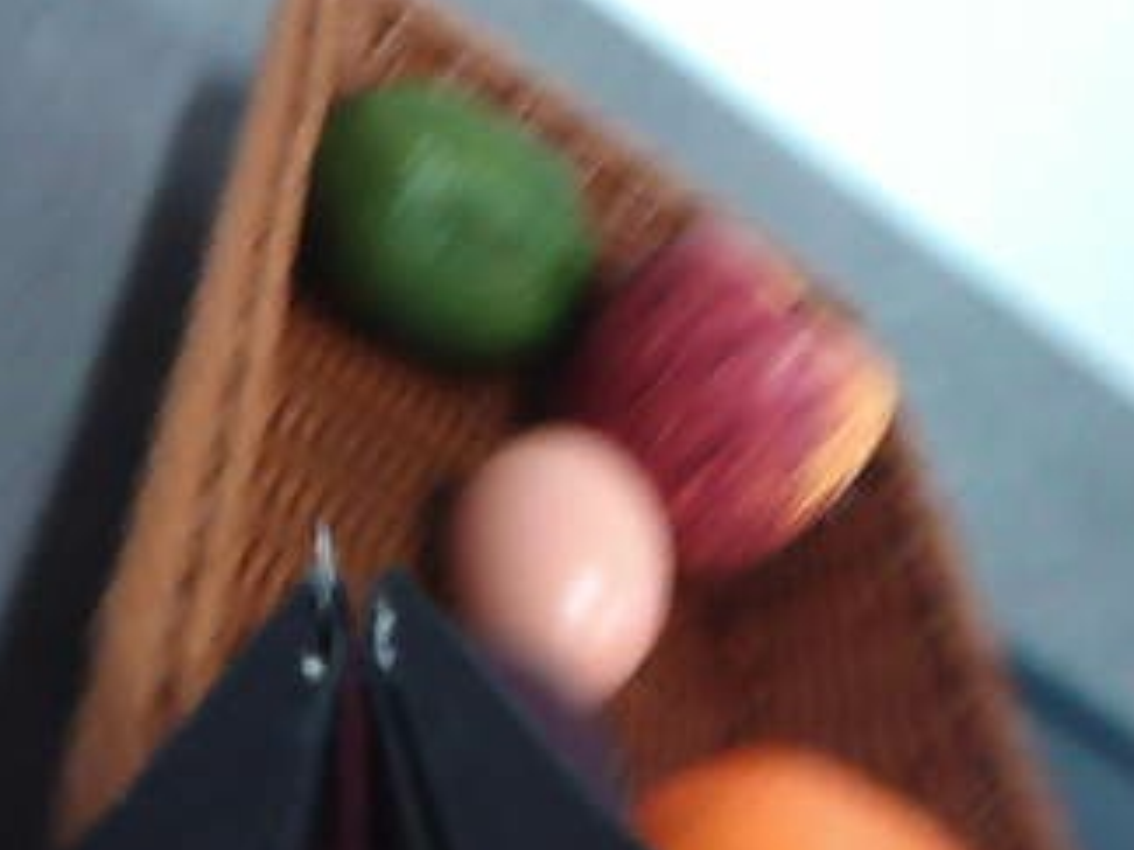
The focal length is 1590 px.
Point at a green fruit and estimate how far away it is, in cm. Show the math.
Location: (453, 222)
Endpoints: (386, 339), (510, 111)
Size in the image = √((510 - 386)² + (339 - 111)²) = 260 px
Real size ≈ 6.0 cm
Distance = focal length × real size / size in the image = 1590 × 6.0 / 260 = 36.7 cm
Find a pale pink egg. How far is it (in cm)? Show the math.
Location: (565, 564)
Endpoints: (480, 471), (653, 644)
Size in the image = √((653 - 480)² + (644 - 471)²) = 245 px
Real size ≈ 4.6 cm
Distance = focal length × real size / size in the image = 1590 × 4.6 / 245 = 29.9 cm
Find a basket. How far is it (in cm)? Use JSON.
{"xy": [222, 459], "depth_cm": 22.0}
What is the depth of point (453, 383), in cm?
36.7
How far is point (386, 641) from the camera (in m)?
0.112
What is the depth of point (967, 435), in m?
0.599
